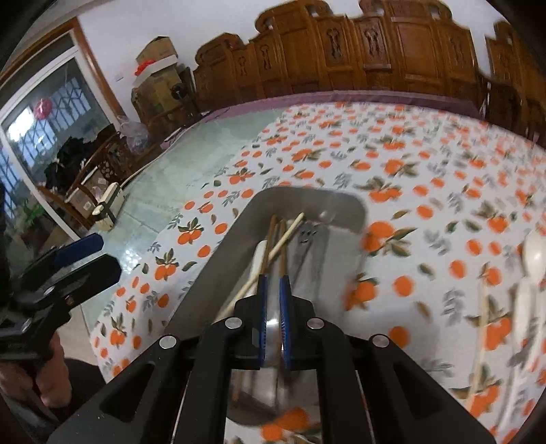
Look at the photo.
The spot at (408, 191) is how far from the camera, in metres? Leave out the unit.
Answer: 0.231
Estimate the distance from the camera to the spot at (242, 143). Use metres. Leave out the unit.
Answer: 0.494
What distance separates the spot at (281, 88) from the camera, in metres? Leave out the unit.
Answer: 1.154
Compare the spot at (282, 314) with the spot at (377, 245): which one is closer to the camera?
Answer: spot at (282, 314)
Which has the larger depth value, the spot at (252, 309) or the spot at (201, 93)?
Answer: spot at (201, 93)
